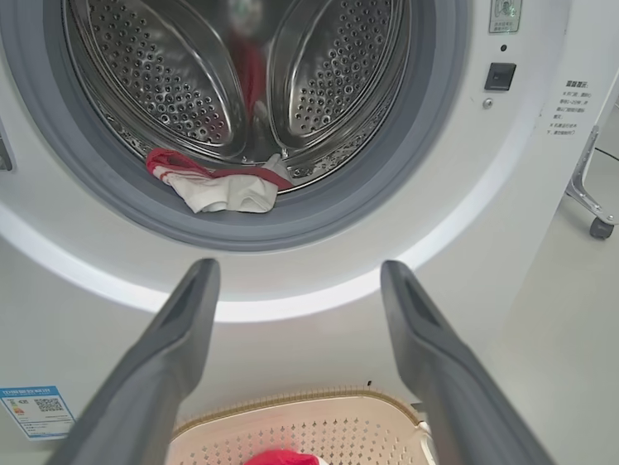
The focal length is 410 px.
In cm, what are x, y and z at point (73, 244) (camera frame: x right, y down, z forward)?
(-19.8, 1.1, 33.4)

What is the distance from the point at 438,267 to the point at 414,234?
41 mm

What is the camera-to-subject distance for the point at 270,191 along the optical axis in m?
0.395

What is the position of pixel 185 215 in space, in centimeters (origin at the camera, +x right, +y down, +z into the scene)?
(-10.5, -1.4, 34.1)

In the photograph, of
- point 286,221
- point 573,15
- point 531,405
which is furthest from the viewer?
point 531,405

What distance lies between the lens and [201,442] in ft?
1.342

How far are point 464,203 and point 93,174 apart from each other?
31.0 centimetres

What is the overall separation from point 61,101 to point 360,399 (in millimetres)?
382

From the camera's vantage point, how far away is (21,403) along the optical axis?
1.420 ft

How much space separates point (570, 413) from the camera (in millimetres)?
581

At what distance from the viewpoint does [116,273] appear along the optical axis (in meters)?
0.359

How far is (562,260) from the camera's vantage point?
851 mm

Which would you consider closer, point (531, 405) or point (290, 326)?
point (290, 326)

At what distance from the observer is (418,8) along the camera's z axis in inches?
10.96

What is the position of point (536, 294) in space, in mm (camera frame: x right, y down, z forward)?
(431, 118, 767)

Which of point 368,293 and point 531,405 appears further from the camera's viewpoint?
point 531,405

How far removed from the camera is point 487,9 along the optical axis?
26.6 cm

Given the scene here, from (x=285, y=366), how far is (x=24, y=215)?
0.295m

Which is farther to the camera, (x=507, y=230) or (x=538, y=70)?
(x=507, y=230)

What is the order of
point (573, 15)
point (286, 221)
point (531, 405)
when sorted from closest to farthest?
1. point (573, 15)
2. point (286, 221)
3. point (531, 405)

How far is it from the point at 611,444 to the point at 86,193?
0.705 meters

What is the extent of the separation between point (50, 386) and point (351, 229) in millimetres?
352

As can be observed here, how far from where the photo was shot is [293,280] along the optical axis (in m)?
0.398
